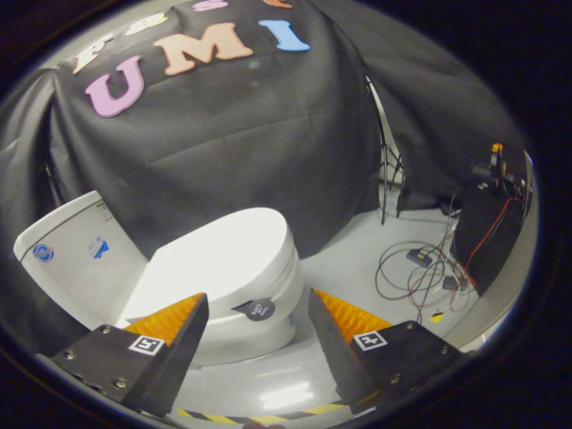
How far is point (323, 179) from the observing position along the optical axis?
0.861 m

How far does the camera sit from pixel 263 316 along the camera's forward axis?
21.1 cm

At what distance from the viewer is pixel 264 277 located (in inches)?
10.10

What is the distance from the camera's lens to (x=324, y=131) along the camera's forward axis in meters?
0.764

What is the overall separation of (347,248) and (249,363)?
795 millimetres

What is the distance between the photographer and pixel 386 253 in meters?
0.877

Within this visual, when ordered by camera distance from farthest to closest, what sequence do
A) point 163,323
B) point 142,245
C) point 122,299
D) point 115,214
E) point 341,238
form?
point 341,238, point 142,245, point 115,214, point 122,299, point 163,323

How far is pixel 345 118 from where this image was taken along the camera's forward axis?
2.504 feet

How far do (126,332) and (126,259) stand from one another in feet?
1.856

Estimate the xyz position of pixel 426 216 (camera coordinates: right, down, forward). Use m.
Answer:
(0.945, 0.003, 1.060)

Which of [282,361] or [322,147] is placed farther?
[322,147]

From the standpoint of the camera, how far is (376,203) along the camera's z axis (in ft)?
3.966

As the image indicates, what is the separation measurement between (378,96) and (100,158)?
140.1 centimetres

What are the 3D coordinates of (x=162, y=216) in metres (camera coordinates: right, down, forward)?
(-0.531, 0.006, 0.730)

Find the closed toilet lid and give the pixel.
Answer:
(224, 256)

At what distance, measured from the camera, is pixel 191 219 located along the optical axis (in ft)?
2.525

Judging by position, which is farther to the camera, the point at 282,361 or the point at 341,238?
the point at 341,238

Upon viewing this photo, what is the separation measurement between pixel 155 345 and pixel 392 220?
51.70 inches
